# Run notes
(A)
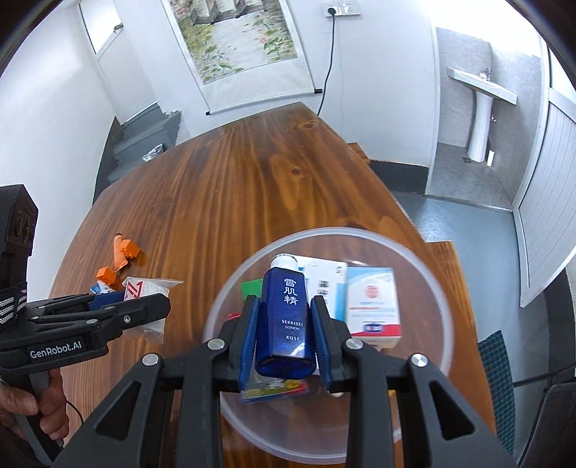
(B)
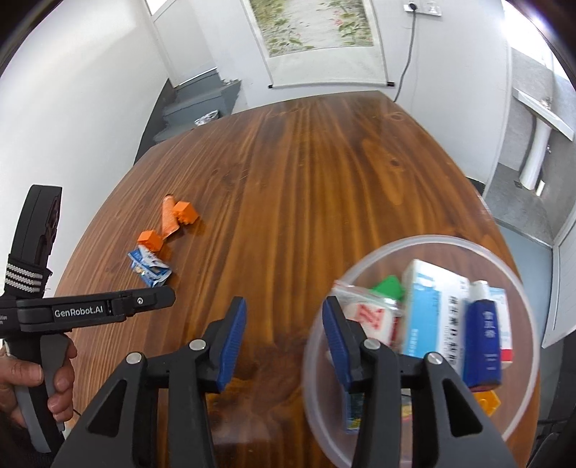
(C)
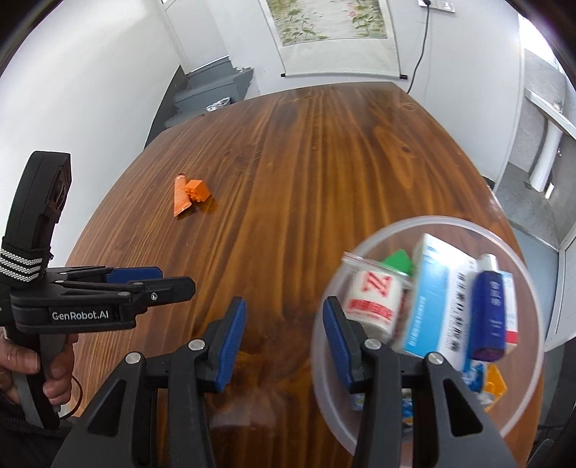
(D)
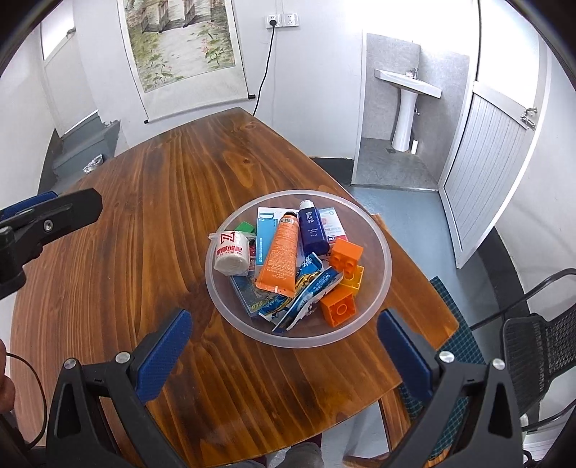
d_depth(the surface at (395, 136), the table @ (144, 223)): 1459mm
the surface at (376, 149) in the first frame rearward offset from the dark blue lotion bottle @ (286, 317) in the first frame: 1019mm
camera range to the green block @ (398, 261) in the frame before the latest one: 162mm
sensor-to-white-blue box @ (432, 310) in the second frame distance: 135mm
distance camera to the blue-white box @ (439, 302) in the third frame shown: 127mm
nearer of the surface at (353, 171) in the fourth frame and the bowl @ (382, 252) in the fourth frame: the bowl @ (382, 252) in the fourth frame
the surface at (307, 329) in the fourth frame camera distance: 233mm
